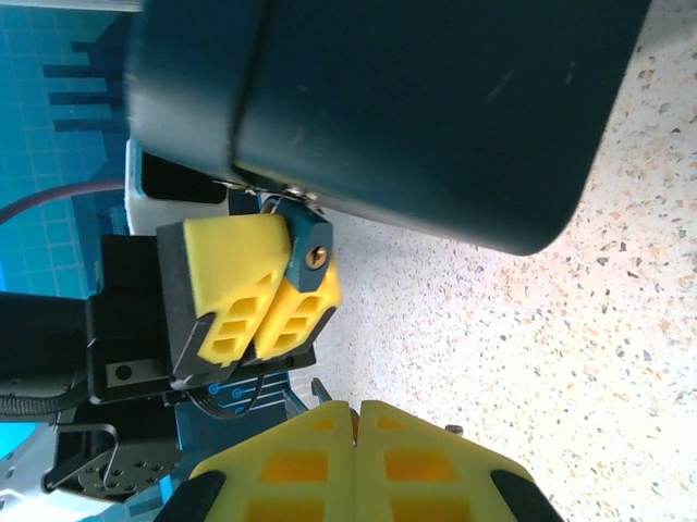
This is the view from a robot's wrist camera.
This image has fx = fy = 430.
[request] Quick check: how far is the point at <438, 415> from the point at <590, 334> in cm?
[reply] 14.6
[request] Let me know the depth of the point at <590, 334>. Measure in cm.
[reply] 16.6
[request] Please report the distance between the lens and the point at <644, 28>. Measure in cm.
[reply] 13.1
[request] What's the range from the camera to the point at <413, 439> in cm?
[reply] 7.2
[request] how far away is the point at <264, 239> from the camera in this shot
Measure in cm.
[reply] 13.7
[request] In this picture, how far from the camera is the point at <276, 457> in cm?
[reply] 7.0
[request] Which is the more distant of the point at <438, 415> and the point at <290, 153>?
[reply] point at <438, 415>
